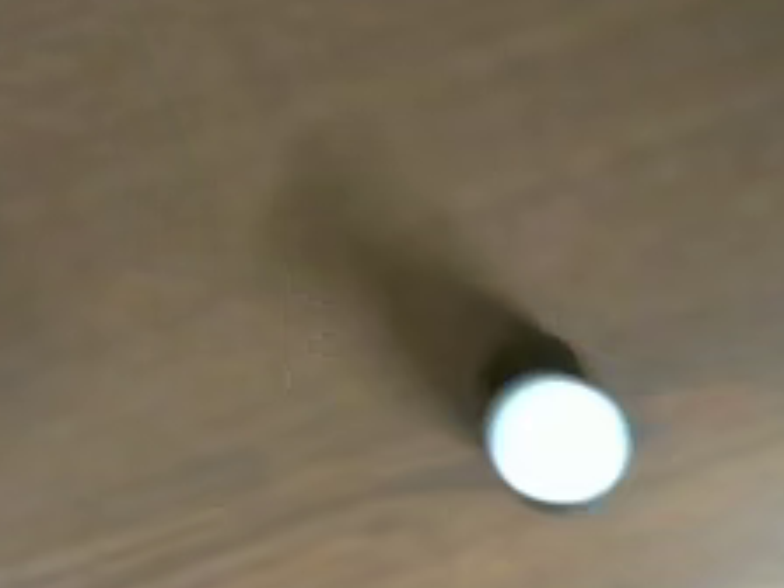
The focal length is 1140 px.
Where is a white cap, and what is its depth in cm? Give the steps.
Position in the image: (554, 428)
Opposite edges: (484, 441), (631, 441)
Span in pixels = 631 − 484 = 147 px
Actual span ≈ 3.5 cm
Distance = focal length × actual span / span in pixels = 1140 × 3.5 / 147 = 27.1 cm
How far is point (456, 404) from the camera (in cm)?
38.1
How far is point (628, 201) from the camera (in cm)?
38.4
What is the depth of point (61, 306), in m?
0.373
